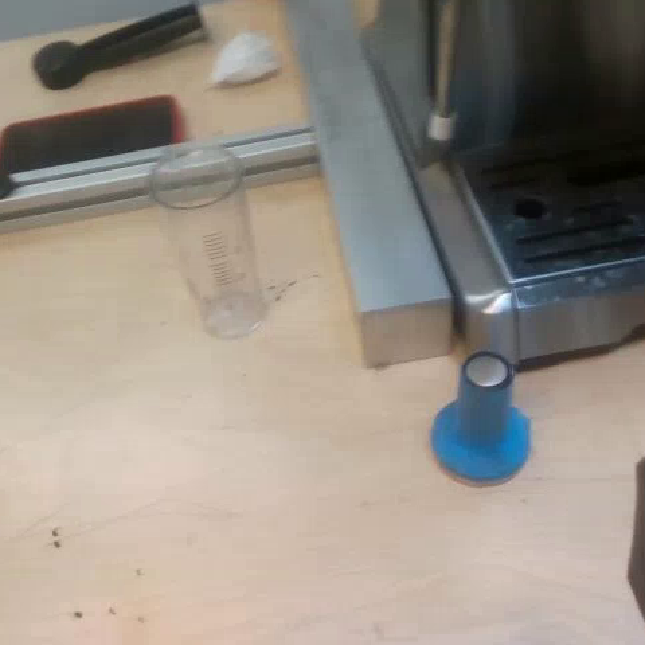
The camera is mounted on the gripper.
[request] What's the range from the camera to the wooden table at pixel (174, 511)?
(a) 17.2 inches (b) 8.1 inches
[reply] (a) 17.2 inches
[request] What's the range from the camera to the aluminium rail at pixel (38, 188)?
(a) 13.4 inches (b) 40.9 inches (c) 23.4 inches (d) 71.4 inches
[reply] (c) 23.4 inches
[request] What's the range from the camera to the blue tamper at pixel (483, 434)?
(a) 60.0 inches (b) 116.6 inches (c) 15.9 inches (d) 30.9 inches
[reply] (c) 15.9 inches
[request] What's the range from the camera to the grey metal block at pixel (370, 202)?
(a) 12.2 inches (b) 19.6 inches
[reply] (b) 19.6 inches
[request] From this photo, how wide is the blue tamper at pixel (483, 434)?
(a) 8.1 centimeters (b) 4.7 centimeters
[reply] (b) 4.7 centimeters
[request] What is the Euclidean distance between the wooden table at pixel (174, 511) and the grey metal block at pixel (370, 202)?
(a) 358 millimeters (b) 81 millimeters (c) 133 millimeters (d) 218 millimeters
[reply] (d) 218 millimeters
